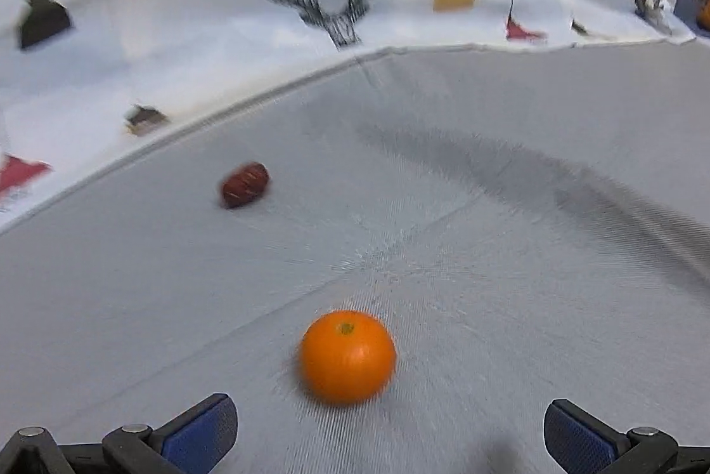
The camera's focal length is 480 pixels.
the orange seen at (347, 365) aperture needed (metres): 0.038
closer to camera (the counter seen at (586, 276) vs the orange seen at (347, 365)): orange
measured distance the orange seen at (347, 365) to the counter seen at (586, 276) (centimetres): 13.1
